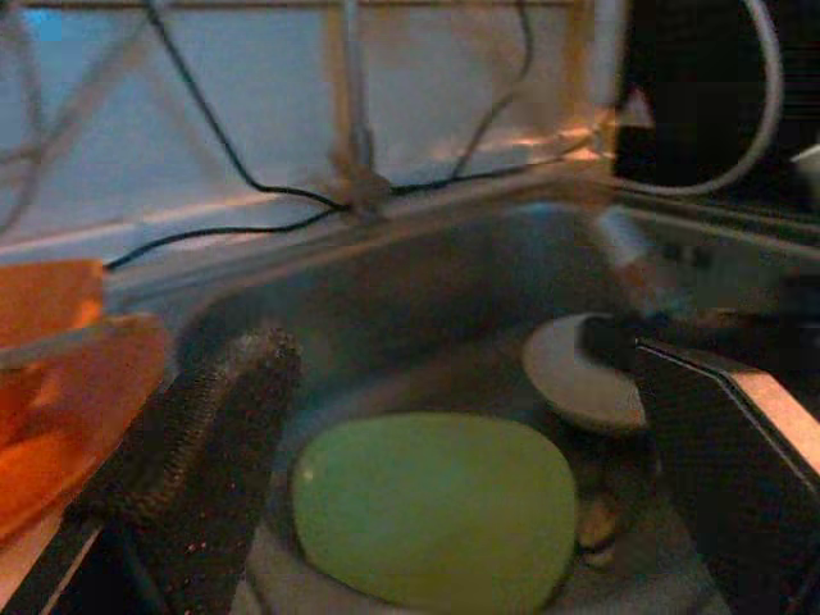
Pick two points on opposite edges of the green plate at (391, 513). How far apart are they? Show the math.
Real size ≈ 22.8 cm
Opposite edges: (291, 513), (575, 513)
Size in the image = 575 − 291 = 284 px
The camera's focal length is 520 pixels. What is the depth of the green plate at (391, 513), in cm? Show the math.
Distance = focal length × real size ÷ size in the image = 520 × 22.8 ÷ 284 = 41.7 cm
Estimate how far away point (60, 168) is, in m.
0.411
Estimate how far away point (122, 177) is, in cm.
44.0
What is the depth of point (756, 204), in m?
0.501
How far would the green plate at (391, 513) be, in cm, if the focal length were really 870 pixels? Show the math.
Distance = focal length × real size ÷ size in the image = 870 × 22.8 ÷ 284 = 69.8 cm
